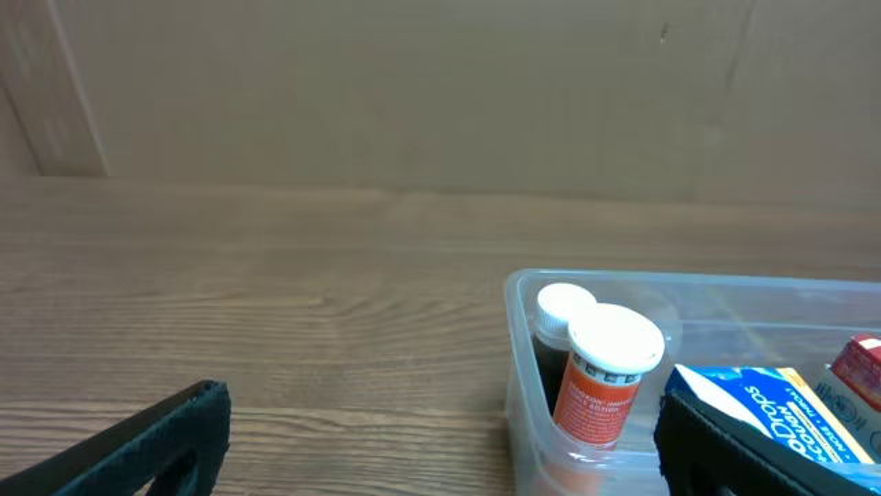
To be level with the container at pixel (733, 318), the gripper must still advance 16.3 centimetres.
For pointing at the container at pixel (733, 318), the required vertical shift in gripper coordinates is down.
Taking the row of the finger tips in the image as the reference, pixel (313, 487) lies below it.
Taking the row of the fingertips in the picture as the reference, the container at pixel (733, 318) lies above it.
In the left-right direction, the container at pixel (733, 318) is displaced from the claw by 18.6 centimetres right.
